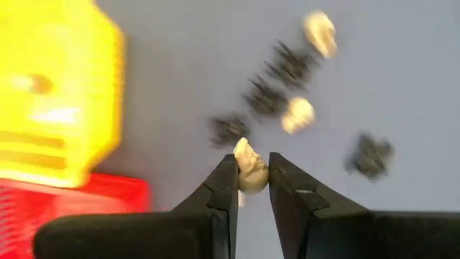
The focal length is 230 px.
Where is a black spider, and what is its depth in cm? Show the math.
Location: (231, 129)
Opposite edges: (214, 131), (248, 128)
Size in pixels = sqrt((248 - 214)^2 + (131 - 128)^2) = 34 px
Physical size ≈ 2.6 cm
Depth = focal length * physical size / size in pixels = 230 * 2.6 / 34 = 17.6 cm
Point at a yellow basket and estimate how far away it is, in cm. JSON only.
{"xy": [61, 42], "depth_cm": 18.4}
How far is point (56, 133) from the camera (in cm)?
19.2
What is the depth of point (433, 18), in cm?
15.3
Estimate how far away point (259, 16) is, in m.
0.17
